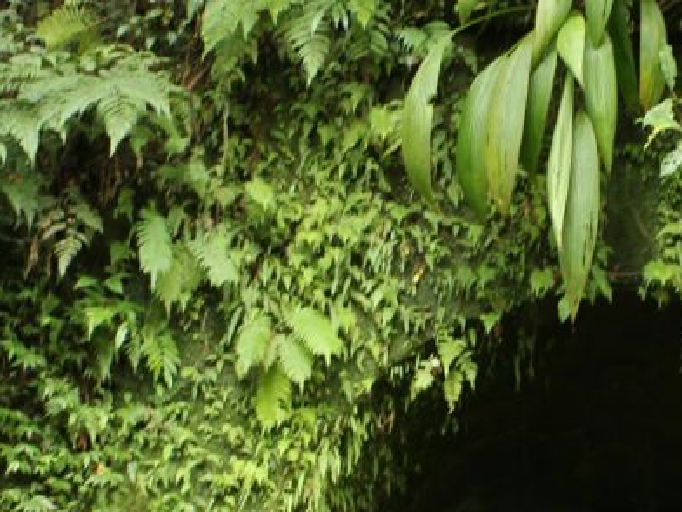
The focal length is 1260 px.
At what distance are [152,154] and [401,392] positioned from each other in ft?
5.03

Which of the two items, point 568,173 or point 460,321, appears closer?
point 568,173

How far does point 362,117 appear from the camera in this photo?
5755 millimetres

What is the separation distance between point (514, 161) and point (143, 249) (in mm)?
1651

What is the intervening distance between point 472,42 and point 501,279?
108 centimetres

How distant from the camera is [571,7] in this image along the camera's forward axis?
4886 mm

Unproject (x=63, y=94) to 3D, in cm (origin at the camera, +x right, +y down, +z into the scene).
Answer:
(-109, -63, 529)

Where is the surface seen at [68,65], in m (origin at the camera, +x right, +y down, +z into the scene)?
(-1.12, -0.79, 5.56)

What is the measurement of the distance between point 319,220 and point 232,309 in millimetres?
550

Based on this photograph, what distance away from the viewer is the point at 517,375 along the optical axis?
593cm

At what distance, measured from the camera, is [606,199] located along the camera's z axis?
5639 mm

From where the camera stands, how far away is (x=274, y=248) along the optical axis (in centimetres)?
573

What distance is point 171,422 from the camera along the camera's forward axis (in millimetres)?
5571

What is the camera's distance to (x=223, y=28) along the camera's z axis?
533 cm

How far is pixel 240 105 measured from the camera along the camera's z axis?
19.2ft

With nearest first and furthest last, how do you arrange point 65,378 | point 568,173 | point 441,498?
point 568,173 → point 65,378 → point 441,498

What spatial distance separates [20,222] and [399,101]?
5.63 ft

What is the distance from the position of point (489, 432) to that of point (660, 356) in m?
1.14

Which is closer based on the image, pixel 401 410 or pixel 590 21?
pixel 590 21

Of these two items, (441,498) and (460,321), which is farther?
(441,498)

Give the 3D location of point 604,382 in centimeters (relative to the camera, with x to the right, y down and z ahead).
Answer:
(159, 76, 745)

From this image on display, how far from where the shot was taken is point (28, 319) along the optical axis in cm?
570

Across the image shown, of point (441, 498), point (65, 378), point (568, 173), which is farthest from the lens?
point (441, 498)
